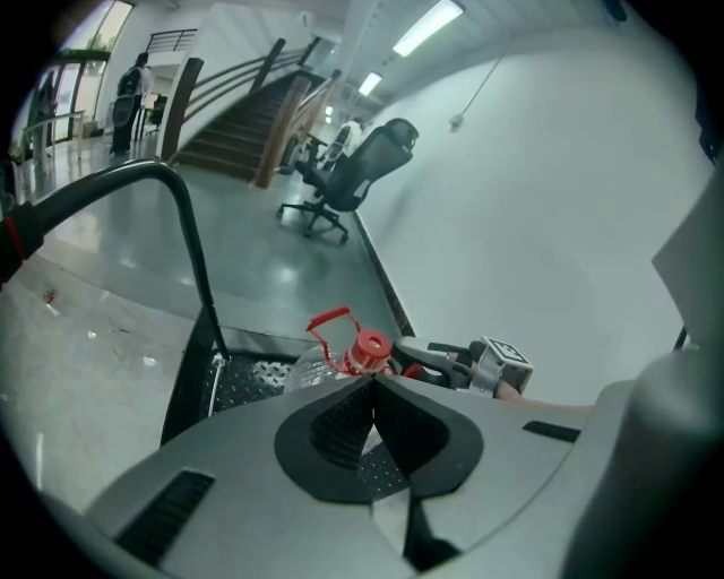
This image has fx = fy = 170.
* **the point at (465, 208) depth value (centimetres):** 79
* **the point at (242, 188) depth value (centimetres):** 148
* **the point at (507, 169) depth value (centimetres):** 58
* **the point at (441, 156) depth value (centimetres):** 100
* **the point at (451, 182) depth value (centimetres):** 89
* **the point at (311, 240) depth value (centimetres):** 134
